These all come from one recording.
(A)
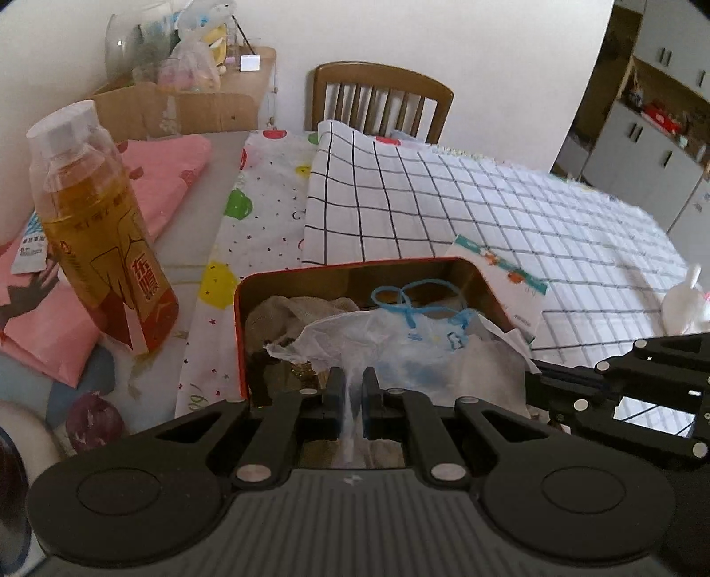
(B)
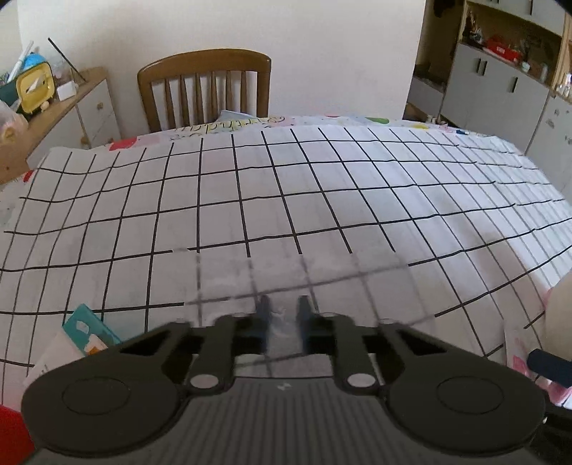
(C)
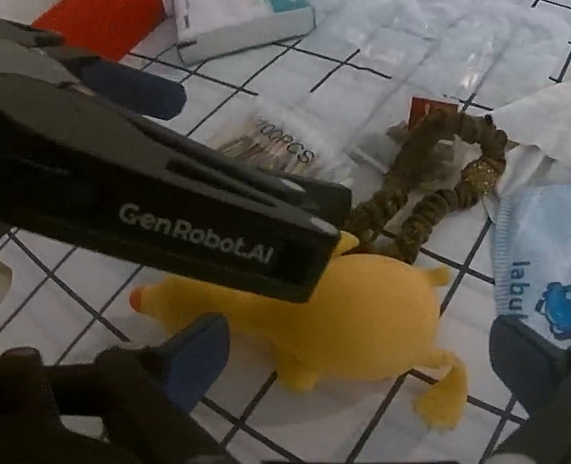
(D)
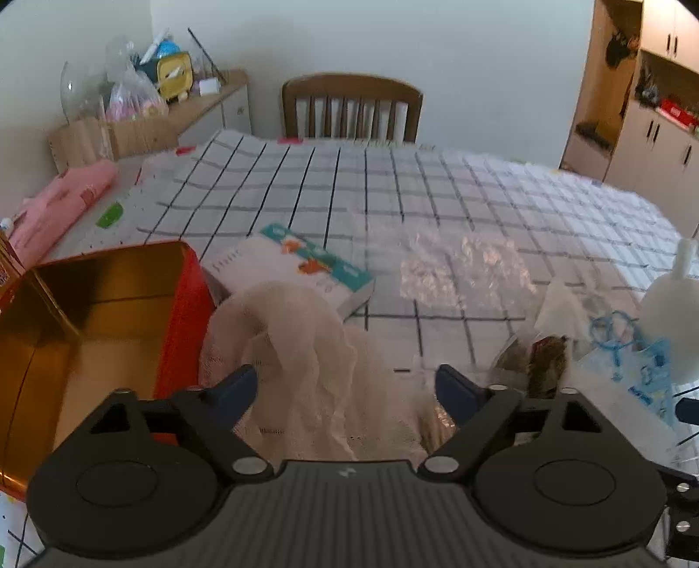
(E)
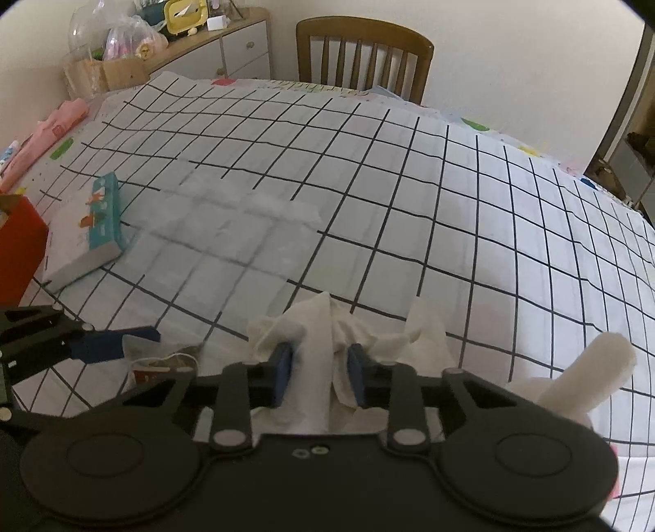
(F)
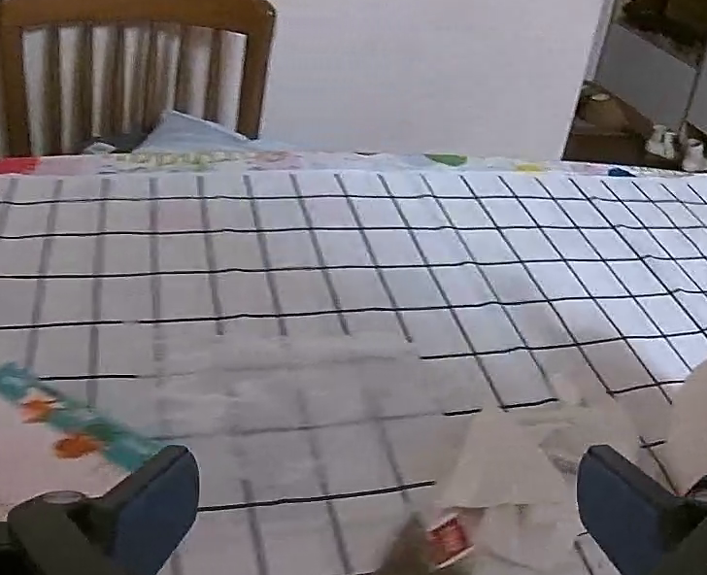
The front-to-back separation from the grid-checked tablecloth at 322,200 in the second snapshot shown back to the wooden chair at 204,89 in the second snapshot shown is 21.9 inches.
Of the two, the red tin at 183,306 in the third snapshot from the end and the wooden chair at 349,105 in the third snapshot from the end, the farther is the wooden chair.
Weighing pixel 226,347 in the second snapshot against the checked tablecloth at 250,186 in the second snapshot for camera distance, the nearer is pixel 226,347 in the second snapshot.
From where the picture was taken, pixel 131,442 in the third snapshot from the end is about 2.2 inches away.
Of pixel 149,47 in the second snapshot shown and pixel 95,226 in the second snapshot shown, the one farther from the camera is pixel 149,47 in the second snapshot shown.
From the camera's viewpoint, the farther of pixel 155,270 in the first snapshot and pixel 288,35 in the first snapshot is pixel 288,35 in the first snapshot.
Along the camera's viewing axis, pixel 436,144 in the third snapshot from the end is 43.8 inches out.
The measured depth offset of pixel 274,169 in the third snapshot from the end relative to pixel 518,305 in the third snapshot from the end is 6.0 inches.
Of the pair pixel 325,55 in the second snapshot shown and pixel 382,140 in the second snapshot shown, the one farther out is pixel 325,55 in the second snapshot shown.
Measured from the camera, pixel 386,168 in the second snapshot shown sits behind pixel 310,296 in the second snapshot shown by 4.2 inches.
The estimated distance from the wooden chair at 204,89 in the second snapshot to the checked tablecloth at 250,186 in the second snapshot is 29.8 inches.
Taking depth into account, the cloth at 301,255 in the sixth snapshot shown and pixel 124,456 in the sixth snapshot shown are 8.8 inches apart.
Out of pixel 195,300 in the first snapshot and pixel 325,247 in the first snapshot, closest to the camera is pixel 195,300 in the first snapshot.
